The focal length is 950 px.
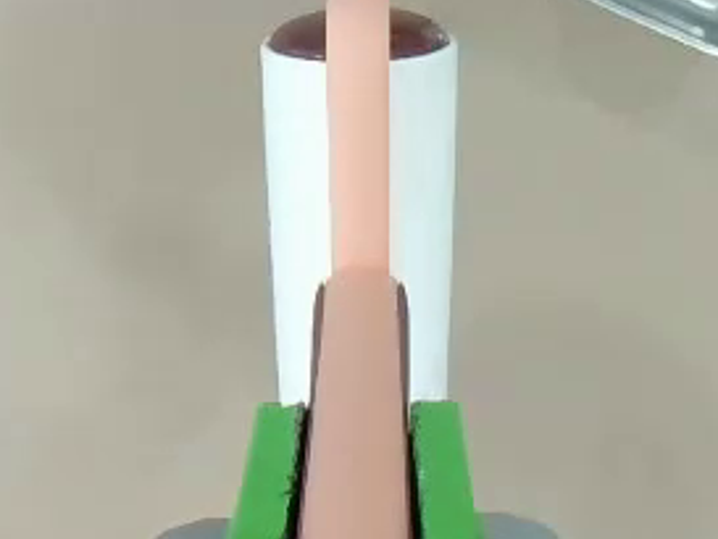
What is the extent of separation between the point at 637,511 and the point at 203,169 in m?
0.29

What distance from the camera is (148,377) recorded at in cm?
52.2

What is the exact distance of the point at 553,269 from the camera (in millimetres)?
446

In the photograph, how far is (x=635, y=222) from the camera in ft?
1.41

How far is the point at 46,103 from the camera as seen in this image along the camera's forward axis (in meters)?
0.48

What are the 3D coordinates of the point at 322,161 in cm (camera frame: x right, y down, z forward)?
(-0.8, -2.3, 20.1)

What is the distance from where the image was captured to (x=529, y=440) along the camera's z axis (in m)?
0.48

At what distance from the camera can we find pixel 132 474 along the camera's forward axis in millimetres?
551

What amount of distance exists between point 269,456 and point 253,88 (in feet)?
1.07

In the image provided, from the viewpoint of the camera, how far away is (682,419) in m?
0.46

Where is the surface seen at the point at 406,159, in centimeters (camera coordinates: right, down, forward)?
(1.0, -2.3, 20.3)

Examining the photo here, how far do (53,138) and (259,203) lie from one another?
0.12 meters

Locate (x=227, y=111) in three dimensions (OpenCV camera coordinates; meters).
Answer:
(-0.064, -0.076, 0.456)

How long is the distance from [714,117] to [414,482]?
1.037 feet

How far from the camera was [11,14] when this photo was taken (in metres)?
0.47

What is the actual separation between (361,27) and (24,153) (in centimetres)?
35.8

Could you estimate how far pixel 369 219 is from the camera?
0.18 meters

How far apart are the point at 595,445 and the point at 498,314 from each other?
0.289 ft
